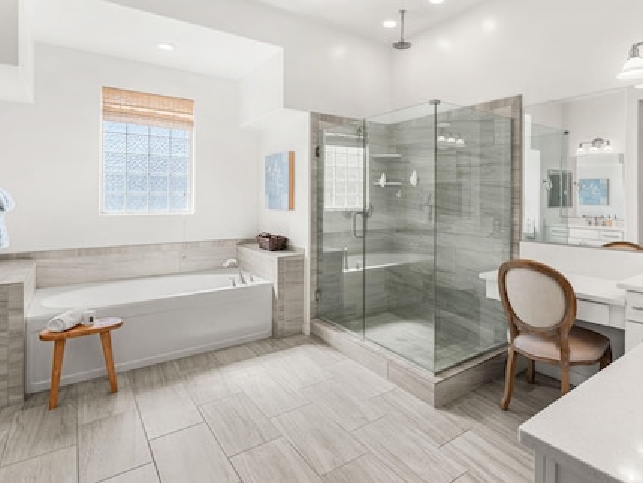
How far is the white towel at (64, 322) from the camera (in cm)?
250.2
